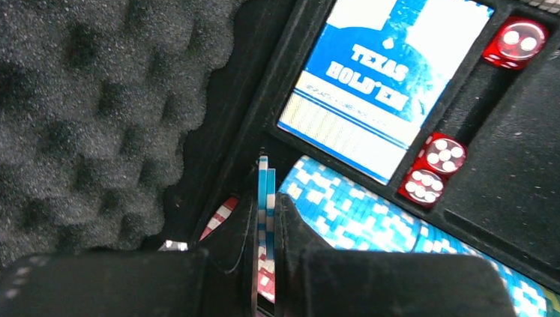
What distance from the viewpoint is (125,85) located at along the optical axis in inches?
5.04

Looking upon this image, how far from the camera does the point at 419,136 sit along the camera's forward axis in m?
0.163

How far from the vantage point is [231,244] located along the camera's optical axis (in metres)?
0.084

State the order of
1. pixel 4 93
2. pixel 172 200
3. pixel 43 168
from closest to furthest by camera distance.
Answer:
1. pixel 4 93
2. pixel 43 168
3. pixel 172 200

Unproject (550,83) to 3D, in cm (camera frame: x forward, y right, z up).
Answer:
(15.7, 12.9, 3.6)

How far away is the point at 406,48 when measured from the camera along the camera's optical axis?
152mm

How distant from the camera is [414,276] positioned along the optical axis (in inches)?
1.30

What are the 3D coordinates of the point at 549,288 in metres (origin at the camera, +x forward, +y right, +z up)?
(0.156, 0.127, -0.062)

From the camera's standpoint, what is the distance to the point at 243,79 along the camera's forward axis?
0.538ft

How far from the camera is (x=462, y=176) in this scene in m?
0.162

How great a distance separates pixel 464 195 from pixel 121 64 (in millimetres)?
177

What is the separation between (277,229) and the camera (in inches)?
3.84

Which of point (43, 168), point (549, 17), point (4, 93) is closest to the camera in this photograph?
point (4, 93)

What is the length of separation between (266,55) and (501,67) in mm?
114

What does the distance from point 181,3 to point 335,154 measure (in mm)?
101

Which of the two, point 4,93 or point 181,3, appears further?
point 181,3

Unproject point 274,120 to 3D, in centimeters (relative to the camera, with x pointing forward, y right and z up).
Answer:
(17.8, -0.3, 2.1)

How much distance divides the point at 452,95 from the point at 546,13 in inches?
1.81

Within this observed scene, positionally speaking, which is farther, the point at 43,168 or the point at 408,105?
the point at 408,105

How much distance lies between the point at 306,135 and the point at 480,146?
0.085m

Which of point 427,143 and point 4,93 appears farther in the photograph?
point 427,143

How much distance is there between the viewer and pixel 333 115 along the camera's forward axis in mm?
167

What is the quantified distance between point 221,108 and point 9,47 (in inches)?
3.62
